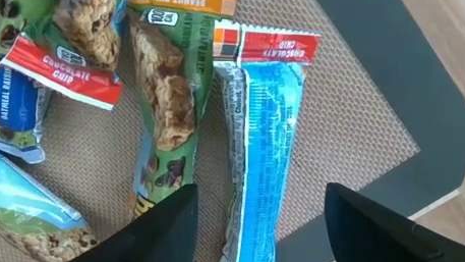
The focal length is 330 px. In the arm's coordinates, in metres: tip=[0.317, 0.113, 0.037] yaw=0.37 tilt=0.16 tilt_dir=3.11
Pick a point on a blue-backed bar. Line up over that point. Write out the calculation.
Blue-backed bar: at (257, 160)
Going straight down, the gripper lands at: (262, 181)
Offset right in the picture ≈ -0.001 m
Offset up in the picture ≈ 0.008 m
Picture right, in the arm's axes = (cos(yaw), sin(yaw)) = (cos(0.37), sin(0.37)) = (0.932, 0.362)
Picture up, in the arm's axes = (-sin(yaw), cos(yaw)) = (-0.362, 0.932)
Move = offset right × picture right + offset up × picture up = -0.001 × (0.932, 0.362) + 0.008 × (-0.362, 0.932) = (-0.004, 0.007) m
Target = tip + move = (0.317, 0.113) + (-0.004, 0.007) = (0.313, 0.120) m
Distance to move = √((-0.004)² + 0.007²) = 0.008 m
Lined up to begin with (within 0.02 m)? 0.008 < 0.02, so yes
